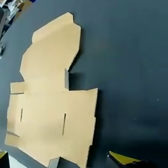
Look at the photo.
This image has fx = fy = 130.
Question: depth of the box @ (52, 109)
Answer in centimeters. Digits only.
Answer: 29.1

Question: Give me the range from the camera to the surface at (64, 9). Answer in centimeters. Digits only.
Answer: 35.5

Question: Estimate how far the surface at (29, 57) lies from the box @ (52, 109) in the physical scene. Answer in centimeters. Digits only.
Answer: 21.9

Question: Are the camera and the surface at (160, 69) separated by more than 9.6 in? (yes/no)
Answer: no

